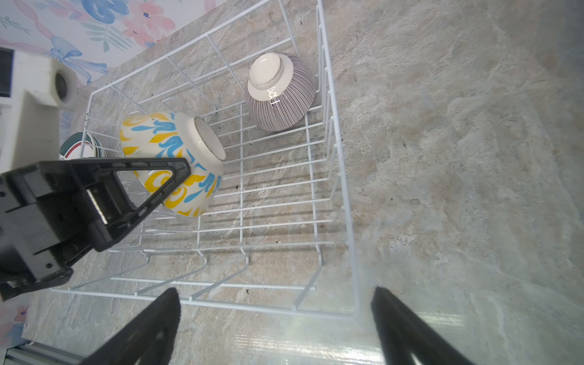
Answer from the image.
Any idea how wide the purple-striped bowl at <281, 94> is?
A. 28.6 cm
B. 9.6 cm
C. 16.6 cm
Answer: B.
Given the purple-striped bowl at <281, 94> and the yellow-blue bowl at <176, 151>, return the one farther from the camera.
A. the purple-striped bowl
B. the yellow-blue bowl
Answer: A.
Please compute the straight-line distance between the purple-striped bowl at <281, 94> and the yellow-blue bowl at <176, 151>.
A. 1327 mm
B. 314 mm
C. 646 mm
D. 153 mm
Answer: D.
